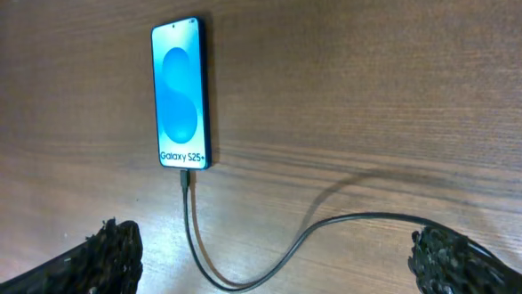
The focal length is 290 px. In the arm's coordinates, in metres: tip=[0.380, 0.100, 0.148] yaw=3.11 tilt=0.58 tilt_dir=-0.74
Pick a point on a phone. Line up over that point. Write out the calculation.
Phone: at (179, 36)
Going straight down, the gripper lands at: (368, 165)
Gap right in the picture ≈ -0.195 m
Gap up in the picture ≈ 0.123 m
Picture right, in the arm's axes = (cos(yaw), sin(yaw)) = (cos(3.11), sin(3.11)) = (-1.000, 0.032)
Picture up, in the arm's axes = (-sin(yaw), cos(yaw)) = (-0.032, -1.000)
Move = gap right × picture right + gap up × picture up = -0.195 × (-1.000, 0.032) + 0.123 × (-0.032, -1.000) = (0.191, -0.129) m
New position = tip + move = (0.380, 0.100) + (0.191, -0.129) = (0.571, -0.029) m
Distance to move = √(0.191² + (-0.129)²) = 0.230 m
Lined up before moving (within 0.02 m)? 0.230 ≥ 0.02, so no
